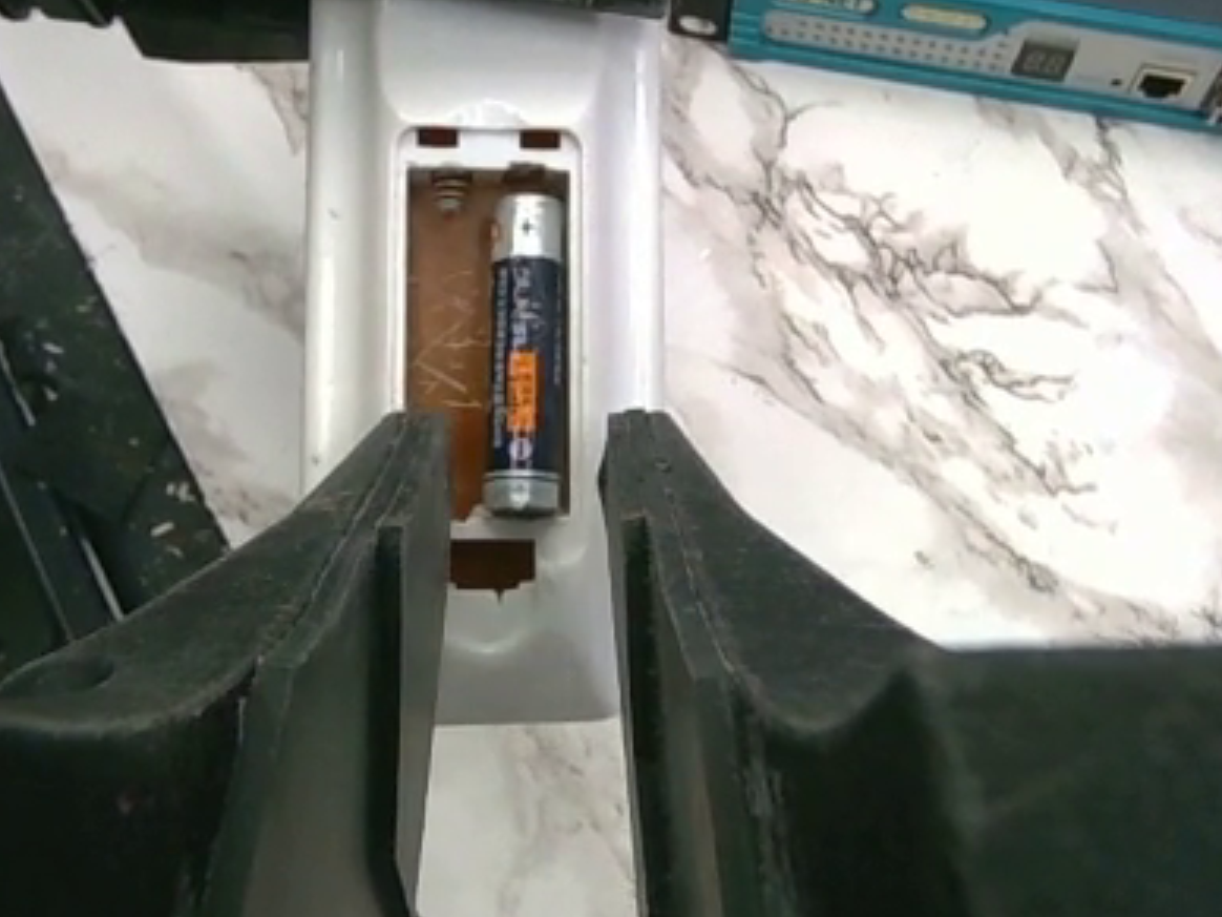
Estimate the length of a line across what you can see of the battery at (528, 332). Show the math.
Physical size ~ 4.1 cm
Endpoints: (522, 515), (534, 194)
Apparent size = sqrt((534 - 522)**2 + (515 - 194)**2) = 321 px
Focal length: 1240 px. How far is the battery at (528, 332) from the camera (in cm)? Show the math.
Depth = focal length * physical size / apparent size = 1240 * 4.1 / 321 = 15.8 cm
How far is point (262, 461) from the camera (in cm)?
33.5
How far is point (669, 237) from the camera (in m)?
0.371
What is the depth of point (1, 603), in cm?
31.2
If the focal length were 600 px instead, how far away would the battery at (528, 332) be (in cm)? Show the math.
Depth = focal length * physical size / apparent size = 600 * 4.1 / 321 = 7.7 cm
